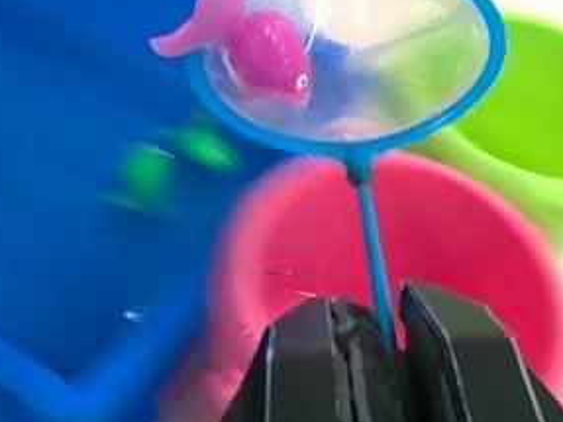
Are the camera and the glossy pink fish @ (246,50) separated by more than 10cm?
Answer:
Yes.
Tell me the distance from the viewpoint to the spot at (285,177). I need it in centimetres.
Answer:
About 24.6cm from the camera.
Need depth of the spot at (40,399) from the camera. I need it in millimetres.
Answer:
224mm or so.
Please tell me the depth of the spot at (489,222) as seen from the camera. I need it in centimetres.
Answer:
The depth is 25.7cm.
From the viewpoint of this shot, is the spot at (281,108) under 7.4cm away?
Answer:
No.
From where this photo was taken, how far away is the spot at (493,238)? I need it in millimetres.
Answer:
Roughly 257mm.
